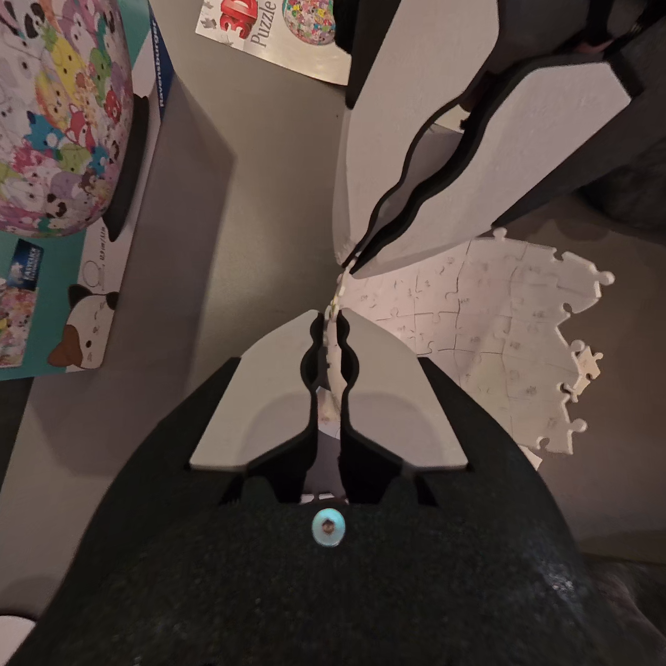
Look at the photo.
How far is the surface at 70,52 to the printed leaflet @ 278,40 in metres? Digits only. 0.141
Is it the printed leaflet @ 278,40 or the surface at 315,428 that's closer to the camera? surface at 315,428
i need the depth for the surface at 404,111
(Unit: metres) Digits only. 0.083
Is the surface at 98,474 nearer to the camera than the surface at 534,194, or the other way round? surface at 534,194
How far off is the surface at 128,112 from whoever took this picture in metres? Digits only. 0.142
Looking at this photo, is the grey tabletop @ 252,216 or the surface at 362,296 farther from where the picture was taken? grey tabletop @ 252,216
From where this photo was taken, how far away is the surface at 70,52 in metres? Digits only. 0.105
